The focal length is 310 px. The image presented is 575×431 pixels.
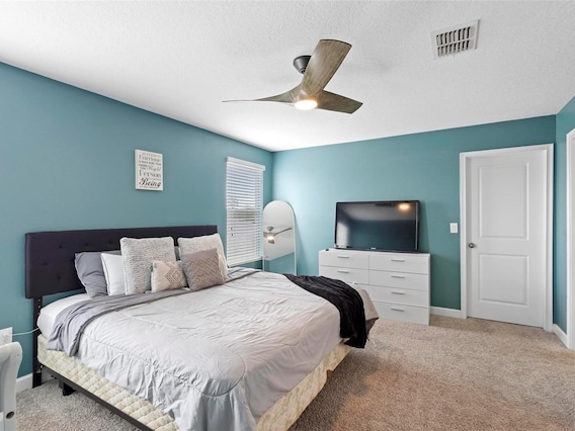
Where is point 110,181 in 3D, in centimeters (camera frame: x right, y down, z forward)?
(-171, -33, 300)

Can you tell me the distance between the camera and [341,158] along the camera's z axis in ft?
15.8

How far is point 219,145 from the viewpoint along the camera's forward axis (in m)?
4.30

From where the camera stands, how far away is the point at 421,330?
3580mm

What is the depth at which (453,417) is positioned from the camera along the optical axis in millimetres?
2038

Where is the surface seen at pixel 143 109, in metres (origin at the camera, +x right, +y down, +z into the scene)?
(-1.54, -1.13, 3.31)

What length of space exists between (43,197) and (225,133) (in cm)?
226

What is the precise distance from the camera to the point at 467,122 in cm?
381

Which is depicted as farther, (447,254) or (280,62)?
(447,254)

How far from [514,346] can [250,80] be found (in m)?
3.63

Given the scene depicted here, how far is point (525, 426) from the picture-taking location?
195 cm

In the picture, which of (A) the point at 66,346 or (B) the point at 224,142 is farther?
(B) the point at 224,142

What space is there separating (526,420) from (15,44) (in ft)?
13.7

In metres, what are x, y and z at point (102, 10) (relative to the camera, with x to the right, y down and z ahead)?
(-1.02, -1.14, 1.71)

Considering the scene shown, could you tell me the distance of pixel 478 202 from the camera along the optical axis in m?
3.95

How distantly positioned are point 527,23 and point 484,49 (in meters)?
0.29

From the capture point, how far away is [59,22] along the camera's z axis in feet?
5.96

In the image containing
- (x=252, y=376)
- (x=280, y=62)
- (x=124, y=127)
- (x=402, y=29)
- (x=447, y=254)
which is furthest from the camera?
(x=447, y=254)

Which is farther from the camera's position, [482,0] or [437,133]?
[437,133]

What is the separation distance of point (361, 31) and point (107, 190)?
2.60 m

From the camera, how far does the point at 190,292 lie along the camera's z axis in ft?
8.74

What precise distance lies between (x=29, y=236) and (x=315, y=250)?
363 centimetres

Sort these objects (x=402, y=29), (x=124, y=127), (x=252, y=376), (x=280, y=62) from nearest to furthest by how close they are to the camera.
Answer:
(x=252, y=376)
(x=402, y=29)
(x=280, y=62)
(x=124, y=127)
